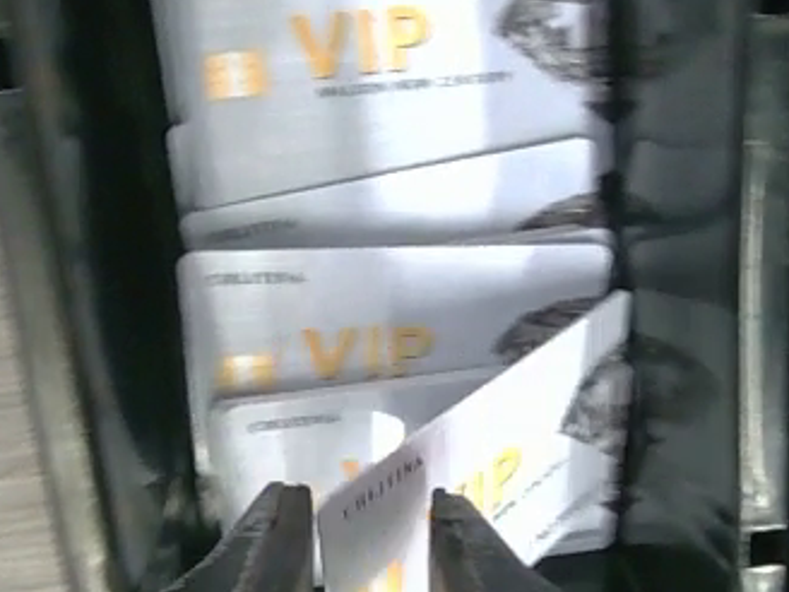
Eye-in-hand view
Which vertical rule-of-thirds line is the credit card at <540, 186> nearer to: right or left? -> Right
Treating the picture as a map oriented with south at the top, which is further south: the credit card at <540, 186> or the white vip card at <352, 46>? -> The white vip card
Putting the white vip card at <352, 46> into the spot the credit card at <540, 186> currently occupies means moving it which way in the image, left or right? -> Right
